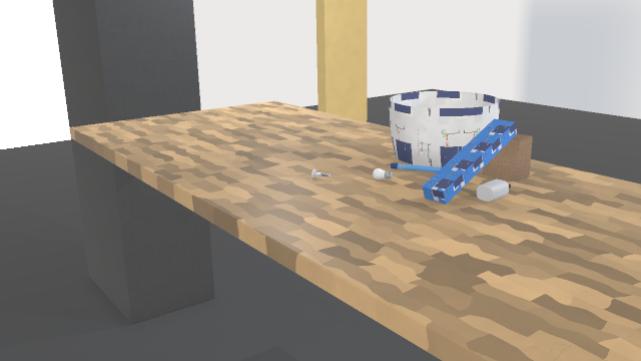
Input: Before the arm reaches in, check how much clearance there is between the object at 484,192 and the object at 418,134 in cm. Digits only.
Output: 14.7
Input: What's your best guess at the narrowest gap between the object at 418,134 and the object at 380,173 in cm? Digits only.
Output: 10.2
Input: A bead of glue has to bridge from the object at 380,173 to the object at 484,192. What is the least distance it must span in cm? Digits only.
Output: 15.8
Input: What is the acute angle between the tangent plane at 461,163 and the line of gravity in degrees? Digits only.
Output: 68
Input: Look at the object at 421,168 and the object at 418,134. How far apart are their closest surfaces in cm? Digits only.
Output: 2.3
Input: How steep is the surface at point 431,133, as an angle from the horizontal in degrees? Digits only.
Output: 85
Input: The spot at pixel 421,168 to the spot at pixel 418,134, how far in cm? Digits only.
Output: 6.4
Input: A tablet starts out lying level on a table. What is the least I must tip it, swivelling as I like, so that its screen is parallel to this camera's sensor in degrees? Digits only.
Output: 74
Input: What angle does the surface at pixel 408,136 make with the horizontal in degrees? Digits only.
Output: 83
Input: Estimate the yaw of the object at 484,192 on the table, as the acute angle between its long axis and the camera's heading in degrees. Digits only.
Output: 48
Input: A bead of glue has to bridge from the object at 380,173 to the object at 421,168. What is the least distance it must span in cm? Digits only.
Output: 6.2
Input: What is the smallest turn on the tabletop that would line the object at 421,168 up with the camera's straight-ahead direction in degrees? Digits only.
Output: 67
